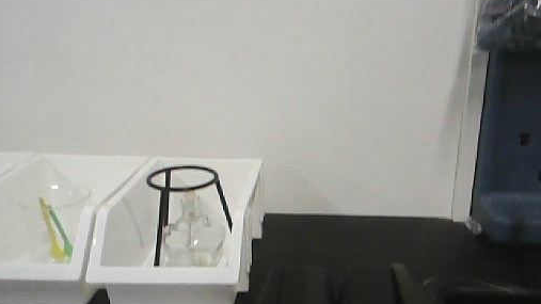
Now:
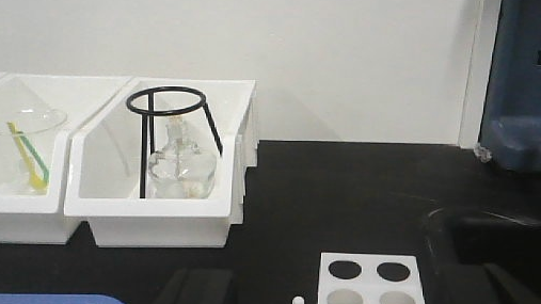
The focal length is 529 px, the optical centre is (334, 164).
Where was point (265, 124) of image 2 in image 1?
[270, 198]
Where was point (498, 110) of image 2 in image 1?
[487, 186]
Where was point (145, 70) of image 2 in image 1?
[160, 150]
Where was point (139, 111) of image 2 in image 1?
[157, 187]
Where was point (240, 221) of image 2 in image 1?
[246, 289]
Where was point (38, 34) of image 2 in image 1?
[67, 118]
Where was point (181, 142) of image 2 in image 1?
[194, 215]
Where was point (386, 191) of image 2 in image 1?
[383, 262]
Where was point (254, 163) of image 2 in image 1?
[259, 235]
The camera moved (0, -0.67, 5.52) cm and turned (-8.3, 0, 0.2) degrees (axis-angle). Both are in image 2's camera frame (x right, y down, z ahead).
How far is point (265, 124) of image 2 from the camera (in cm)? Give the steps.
In image 1: (270, 198)
Lens distortion: small
With the camera's turn undone = (270, 198) rotated by (8.3, 0, -0.2) degrees = (270, 121)
Shift in x = 270 - 265 = 5 px, too small to triangulate
Estimated depth ≈ 77.8 cm
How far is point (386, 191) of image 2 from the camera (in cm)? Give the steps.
In image 1: (383, 262)
Lens distortion: small
With the camera's turn undone = (383, 262) rotated by (8.3, 0, -0.2) degrees = (382, 184)
Shift in y = 184 - 191 = -7 px, too small to triangulate
Estimated depth ≈ 65.9 cm
